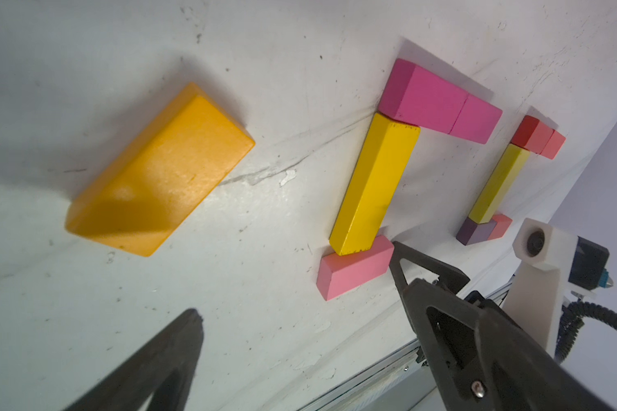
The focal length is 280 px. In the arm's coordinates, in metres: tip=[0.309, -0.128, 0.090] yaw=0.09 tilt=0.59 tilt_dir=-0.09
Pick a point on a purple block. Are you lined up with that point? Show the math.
Purple block: at (472, 230)
Spot straight below the gripper: (267, 205)
Error right in the picture ≈ 0.219 m
Error up in the picture ≈ -0.131 m
Picture right, in the arm's axes = (cos(yaw), sin(yaw)) = (cos(0.09), sin(0.09)) = (0.996, 0.090)
Picture up, in the arm's axes = (-sin(yaw), cos(yaw)) = (-0.090, 0.996)
Move = error right × picture right + error up × picture up = 0.219 × (0.996, 0.090) + (-0.131) × (-0.090, 0.996) = (0.230, -0.111) m
Target = tip + move = (0.309, -0.128) + (0.230, -0.111) = (0.539, -0.239) m
Distance to move = √(0.230² + (-0.111)²) = 0.255 m
Lined up (within 0.02 m)? 0.255 ≥ 0.02, so no
